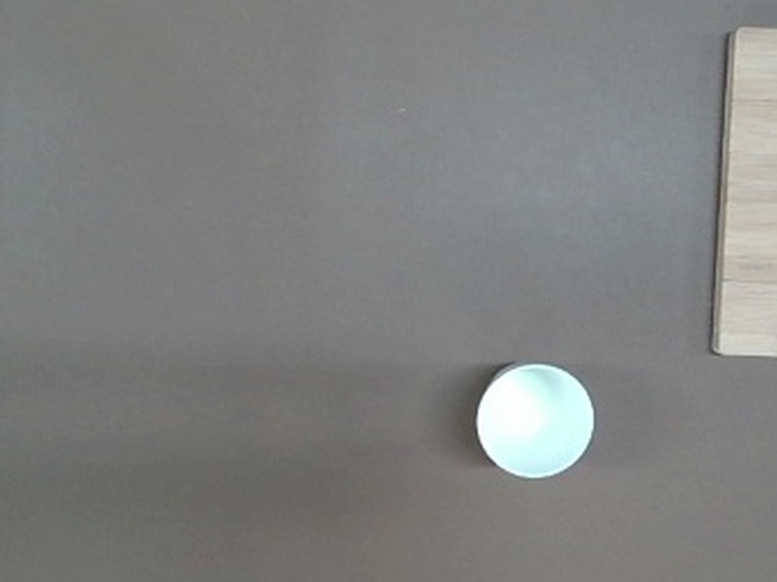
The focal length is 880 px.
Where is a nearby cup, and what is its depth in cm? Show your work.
Location: (535, 417)
Opposite edges: (476, 422), (594, 422)
Apparent size = 594 - 476 = 118 px
Actual size ≈ 7.9 cm
Depth = focal length · actual size / apparent size = 880 · 7.9 / 118 = 58.9 cm
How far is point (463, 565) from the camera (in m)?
0.671
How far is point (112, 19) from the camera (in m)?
0.632
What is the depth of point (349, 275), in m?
0.652
